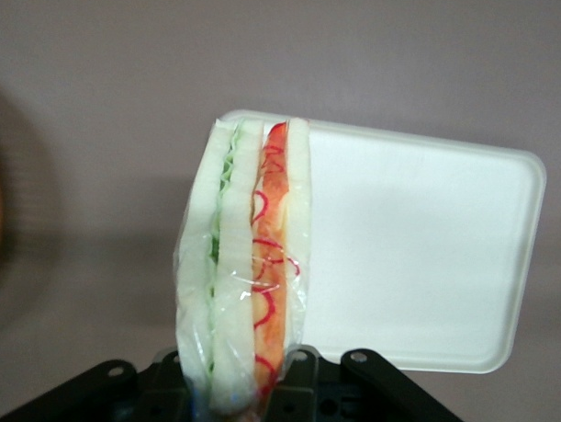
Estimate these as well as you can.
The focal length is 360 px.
Relative to the camera, the sandwich at pixel (246, 271) sits at a depth of 108 mm.
The front-to-back separation from the point at (124, 362) back to the point at (193, 2) is 250 mm.
The range from the camera to the point at (37, 0) is 346 mm.
